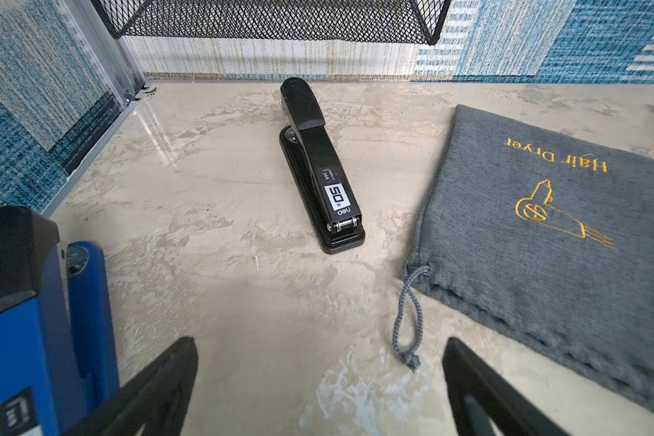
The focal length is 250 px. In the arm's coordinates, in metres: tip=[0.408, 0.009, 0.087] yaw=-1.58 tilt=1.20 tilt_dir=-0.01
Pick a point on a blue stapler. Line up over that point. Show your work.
Blue stapler: pixel (44, 321)
Spot straight below the gripper: (319, 385)
Offset right in the image ≈ -0.137 m
Offset up in the image ≈ 0.019 m
Image right, in the arm's axes = (cos(yaw), sin(yaw)) = (cos(-1.58), sin(-1.58)) = (-0.009, -1.000)
Image up, in the arm's axes = (-sin(yaw), cos(yaw)) = (1.000, -0.009)
Move = offset right × image right + offset up × image up = -0.137 × (-0.009, -1.000) + 0.019 × (1.000, -0.009) = (0.020, 0.137) m
Target = tip + move = (0.408, 0.009) + (0.020, 0.137) = (0.428, 0.146) m
Distance to move = √(0.020² + 0.137²) = 0.138 m
Already lined up (within 0.02 m)? 0.138 ≥ 0.02, so no
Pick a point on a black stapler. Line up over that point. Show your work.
Black stapler: pixel (319, 171)
Spot straight below the gripper: (319, 385)
Offset right in the image ≈ -0.001 m
Offset up in the image ≈ 0.120 m
Image right, in the arm's axes = (cos(yaw), sin(yaw)) = (cos(-1.58), sin(-1.58)) = (-0.009, -1.000)
Image up, in the arm's axes = (-sin(yaw), cos(yaw)) = (1.000, -0.009)
Move = offset right × image right + offset up × image up = -0.001 × (-0.009, -1.000) + 0.120 × (1.000, -0.009) = (0.120, 0.000) m
Target = tip + move = (0.408, 0.009) + (0.120, 0.000) = (0.528, 0.009) m
Distance to move = √(0.120² + 0.000²) = 0.120 m
Already lined up (within 0.02 m)? 0.120 ≥ 0.02, so no
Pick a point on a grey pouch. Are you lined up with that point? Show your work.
Grey pouch: pixel (559, 241)
Spot straight below the gripper: (319, 385)
Offset right in the image ≈ 0.190 m
Offset up in the image ≈ 0.089 m
Image right, in the arm's axes = (cos(yaw), sin(yaw)) = (cos(-1.58), sin(-1.58)) = (-0.009, -1.000)
Image up, in the arm's axes = (-sin(yaw), cos(yaw)) = (1.000, -0.009)
Move = offset right × image right + offset up × image up = 0.190 × (-0.009, -1.000) + 0.089 × (1.000, -0.009) = (0.087, -0.191) m
Target = tip + move = (0.408, 0.009) + (0.087, -0.191) = (0.495, -0.182) m
Distance to move = √(0.087² + (-0.191)²) = 0.210 m
Lined up (within 0.02 m)? 0.210 ≥ 0.02, so no
